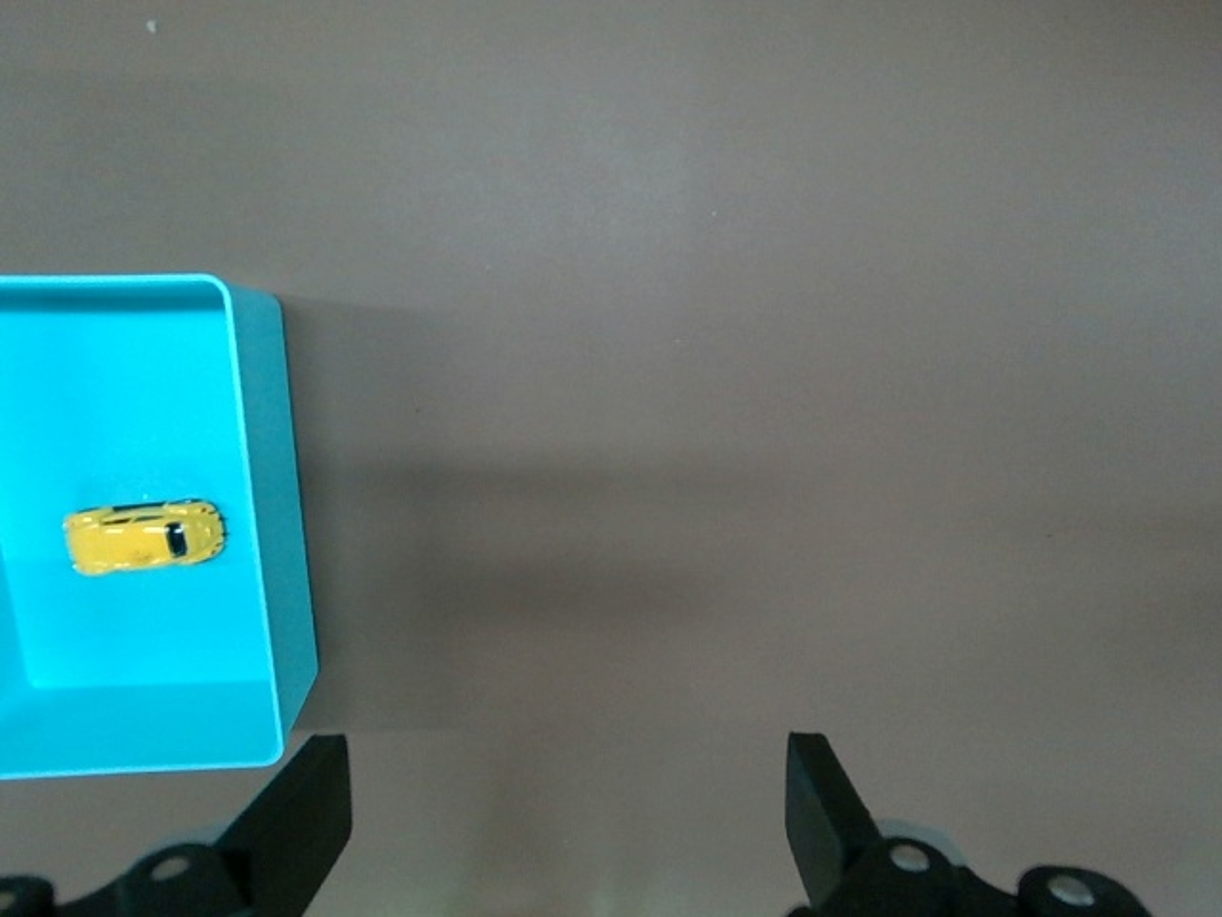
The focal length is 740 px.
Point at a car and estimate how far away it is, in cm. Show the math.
Location: (144, 539)
Opposite edges: (142, 506), (149, 567)
Span in pixels = sqrt((149 - 142)^2 + (567 - 506)^2) = 61 px
True span: about 4.5 cm
Depth = focal length * true span / span in pixels = 740 * 4.5 / 61 = 54.6 cm
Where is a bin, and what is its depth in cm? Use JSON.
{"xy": [268, 495], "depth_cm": 47.9}
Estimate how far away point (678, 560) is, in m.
0.59
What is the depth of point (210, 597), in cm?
57.5
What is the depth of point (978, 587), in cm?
61.4
